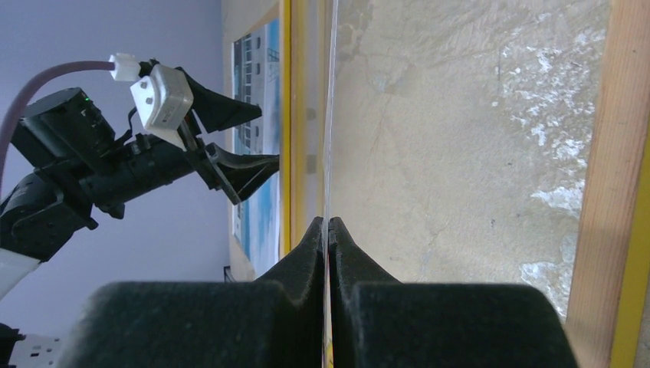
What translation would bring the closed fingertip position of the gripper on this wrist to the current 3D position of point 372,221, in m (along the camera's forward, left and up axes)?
(0.117, -0.035, -0.011)

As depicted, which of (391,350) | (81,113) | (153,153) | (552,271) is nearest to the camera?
(391,350)

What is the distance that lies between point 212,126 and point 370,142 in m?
0.24

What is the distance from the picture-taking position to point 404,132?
0.23m

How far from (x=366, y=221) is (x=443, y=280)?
8.6cm

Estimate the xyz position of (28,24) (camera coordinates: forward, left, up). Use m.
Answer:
(0.634, 0.582, 0.317)

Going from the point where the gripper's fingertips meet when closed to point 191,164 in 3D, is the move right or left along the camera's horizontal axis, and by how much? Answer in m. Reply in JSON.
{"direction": "left", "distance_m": 0.143}

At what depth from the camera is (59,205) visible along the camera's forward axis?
1.032ft

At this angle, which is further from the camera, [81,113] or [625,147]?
[81,113]

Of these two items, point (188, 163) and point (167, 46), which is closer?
point (188, 163)

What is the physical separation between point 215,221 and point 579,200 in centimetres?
80.7

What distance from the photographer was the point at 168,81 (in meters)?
0.28

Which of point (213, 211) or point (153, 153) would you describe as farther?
point (213, 211)

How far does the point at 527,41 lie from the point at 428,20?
0.07 m

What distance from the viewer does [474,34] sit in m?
0.17

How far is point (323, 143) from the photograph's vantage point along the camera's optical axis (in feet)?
1.09

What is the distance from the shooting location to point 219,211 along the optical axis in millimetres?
836

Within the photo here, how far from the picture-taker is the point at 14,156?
0.65 meters

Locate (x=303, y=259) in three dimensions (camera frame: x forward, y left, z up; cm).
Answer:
(9.3, 0.8, -2.0)

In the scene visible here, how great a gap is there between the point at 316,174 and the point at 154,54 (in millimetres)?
609

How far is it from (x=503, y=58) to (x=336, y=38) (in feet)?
0.57

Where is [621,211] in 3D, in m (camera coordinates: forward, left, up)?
(0.122, -0.108, -0.008)

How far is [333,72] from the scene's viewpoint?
0.30 meters

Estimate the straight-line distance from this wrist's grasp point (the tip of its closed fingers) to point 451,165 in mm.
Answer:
88

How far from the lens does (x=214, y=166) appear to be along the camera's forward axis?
32.4 cm

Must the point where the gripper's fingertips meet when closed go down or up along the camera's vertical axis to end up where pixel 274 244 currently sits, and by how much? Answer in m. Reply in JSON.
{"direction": "down", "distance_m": 0.063}

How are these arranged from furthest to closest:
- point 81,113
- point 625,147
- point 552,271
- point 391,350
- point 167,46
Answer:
point 167,46, point 81,113, point 552,271, point 625,147, point 391,350
